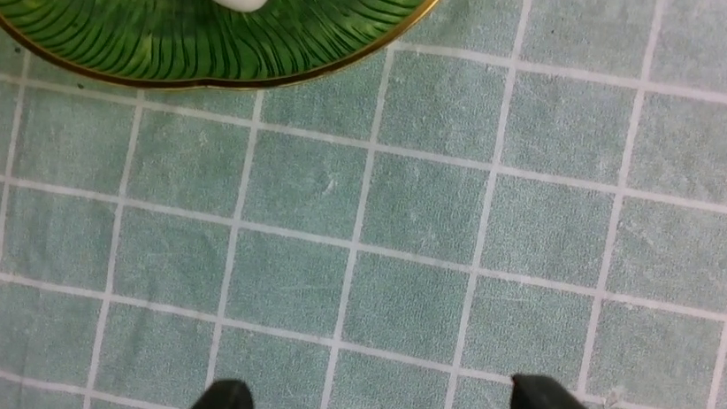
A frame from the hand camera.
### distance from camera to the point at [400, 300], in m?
Approx. 0.315 metres

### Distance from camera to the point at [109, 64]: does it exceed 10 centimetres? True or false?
True

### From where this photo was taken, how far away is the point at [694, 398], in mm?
Approx. 306 millimetres

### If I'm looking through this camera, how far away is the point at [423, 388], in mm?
Approx. 315 millimetres

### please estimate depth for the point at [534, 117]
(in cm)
Approx. 31.0 centimetres

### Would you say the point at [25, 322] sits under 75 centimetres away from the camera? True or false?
True

